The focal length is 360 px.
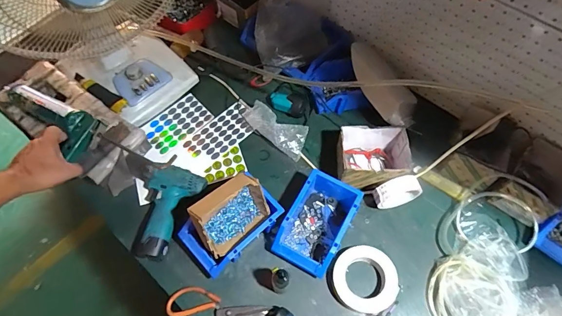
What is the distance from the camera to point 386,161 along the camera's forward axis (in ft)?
2.760

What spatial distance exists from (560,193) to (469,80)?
32.2cm

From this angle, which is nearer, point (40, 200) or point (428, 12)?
point (428, 12)

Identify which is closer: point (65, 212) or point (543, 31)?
point (543, 31)

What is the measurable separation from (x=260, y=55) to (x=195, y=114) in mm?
227

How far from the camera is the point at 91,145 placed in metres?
0.678

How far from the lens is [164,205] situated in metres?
0.741

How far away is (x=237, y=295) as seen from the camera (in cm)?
70.8

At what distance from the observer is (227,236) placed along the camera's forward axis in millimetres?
701

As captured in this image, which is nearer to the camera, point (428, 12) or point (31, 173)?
point (31, 173)

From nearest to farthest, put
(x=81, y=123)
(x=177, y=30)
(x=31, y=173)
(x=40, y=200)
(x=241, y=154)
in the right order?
(x=31, y=173)
(x=81, y=123)
(x=241, y=154)
(x=177, y=30)
(x=40, y=200)

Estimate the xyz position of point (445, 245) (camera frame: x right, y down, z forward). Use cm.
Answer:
(33.6, 18.0, 73.9)

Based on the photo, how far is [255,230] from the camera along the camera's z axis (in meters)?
0.692

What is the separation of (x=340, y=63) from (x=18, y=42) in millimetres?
671

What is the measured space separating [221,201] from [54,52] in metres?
0.428

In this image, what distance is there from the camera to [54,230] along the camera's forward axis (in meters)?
1.455

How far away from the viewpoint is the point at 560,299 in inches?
25.50

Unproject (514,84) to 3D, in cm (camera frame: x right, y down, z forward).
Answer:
(47.0, -14.8, 72.7)

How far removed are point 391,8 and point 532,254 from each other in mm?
602

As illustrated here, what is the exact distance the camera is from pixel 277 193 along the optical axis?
0.826 meters

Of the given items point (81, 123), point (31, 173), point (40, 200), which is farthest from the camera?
point (40, 200)

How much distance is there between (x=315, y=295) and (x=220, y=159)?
363 mm

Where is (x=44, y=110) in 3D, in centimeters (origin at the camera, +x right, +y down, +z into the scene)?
(-47.1, -9.6, 72.0)
